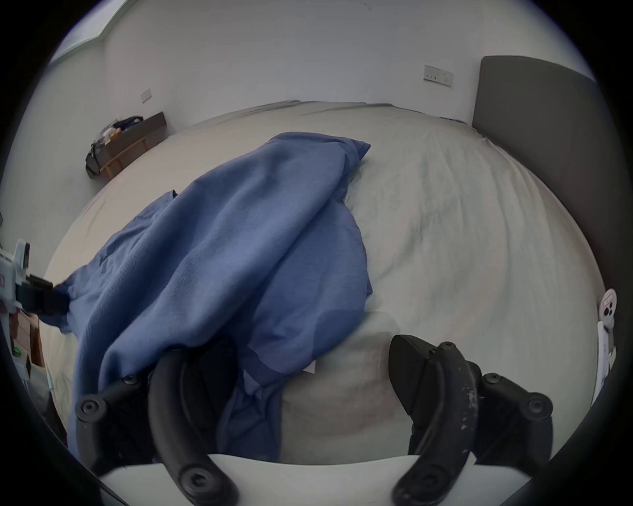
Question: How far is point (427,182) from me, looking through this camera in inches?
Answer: ~8.3 inches

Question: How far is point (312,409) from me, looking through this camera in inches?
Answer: ~3.1 inches

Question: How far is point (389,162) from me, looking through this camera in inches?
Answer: ~9.7 inches

